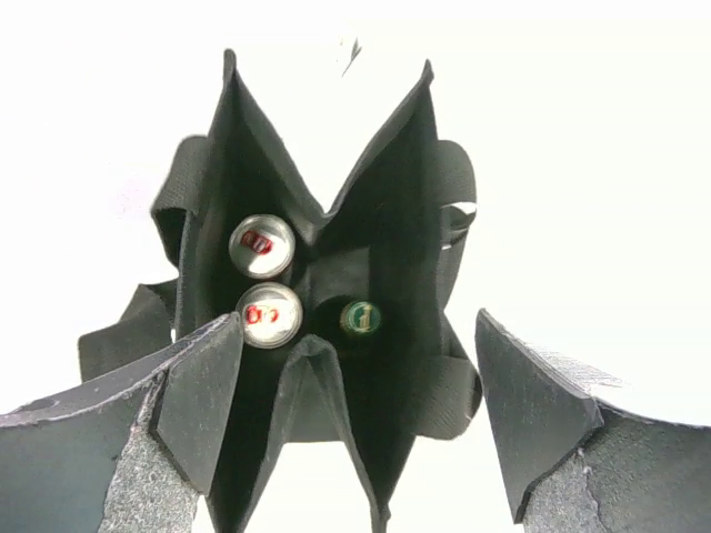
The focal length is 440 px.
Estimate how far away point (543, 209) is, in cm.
56.2
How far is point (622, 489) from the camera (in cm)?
6.5
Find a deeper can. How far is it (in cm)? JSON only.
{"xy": [262, 243], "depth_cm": 35.6}
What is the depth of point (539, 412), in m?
0.095
